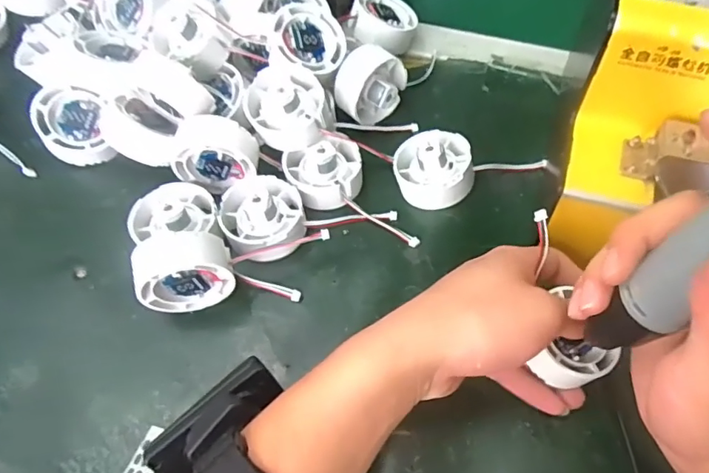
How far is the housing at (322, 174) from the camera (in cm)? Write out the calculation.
Endpoints: (283, 173), (363, 173)
Physical size ~ 5.6 cm
Size in the image = 363 - 283 = 80 px
Focal length ~ 530 px
Distance = focal length * physical size / size in the image = 530 * 5.6 / 80 = 37.1 cm
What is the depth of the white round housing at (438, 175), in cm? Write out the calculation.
Endpoints: (393, 170), (474, 170)
Physical size ~ 5.7 cm
Size in the image = 474 - 393 = 81 px
Distance = focal length * physical size / size in the image = 530 * 5.7 / 81 = 37.3 cm
